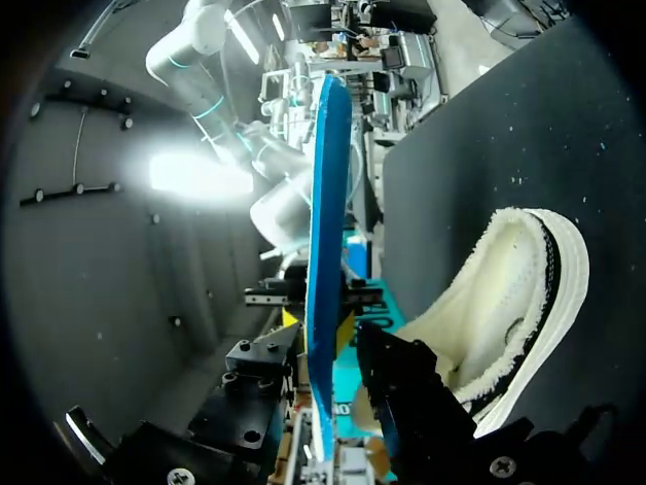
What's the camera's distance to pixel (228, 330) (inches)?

147.1 inches

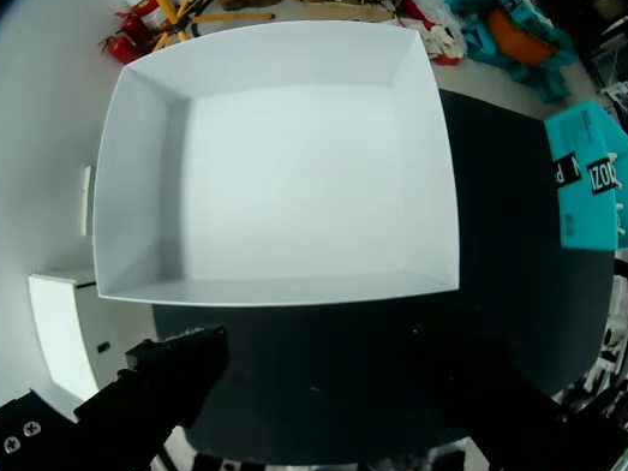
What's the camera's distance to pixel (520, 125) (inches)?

13.7 inches

